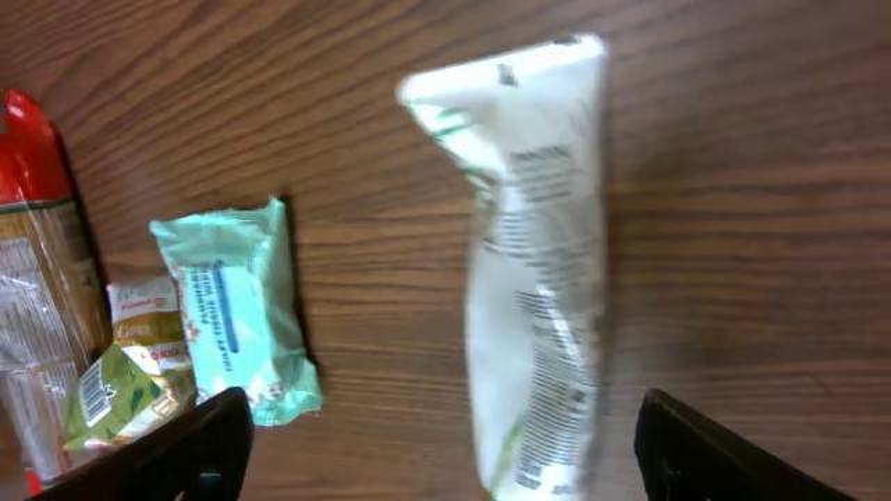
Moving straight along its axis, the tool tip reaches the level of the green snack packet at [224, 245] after 5.4 inches.
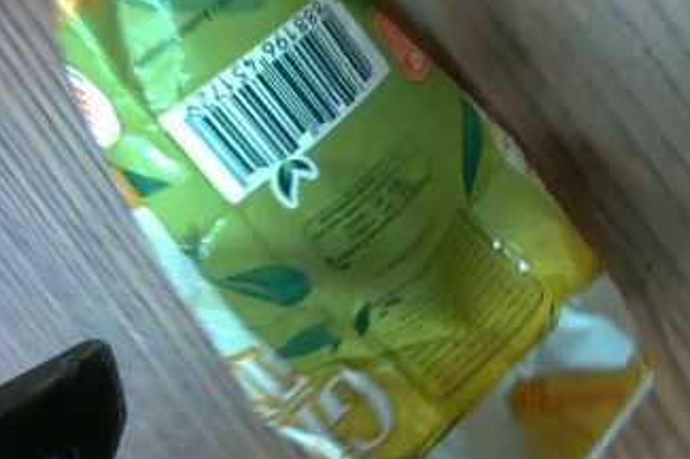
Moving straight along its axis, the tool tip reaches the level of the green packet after 1.3 inches.
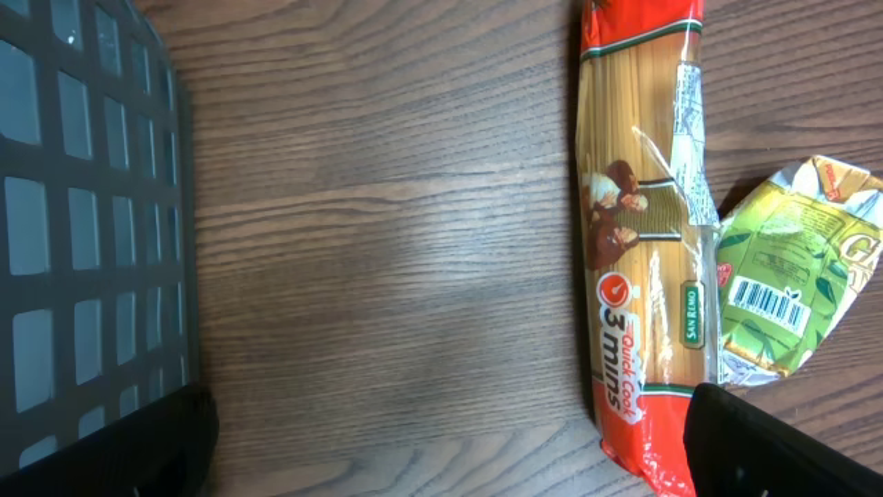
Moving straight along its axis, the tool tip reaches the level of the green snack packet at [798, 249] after 5.5 inches.
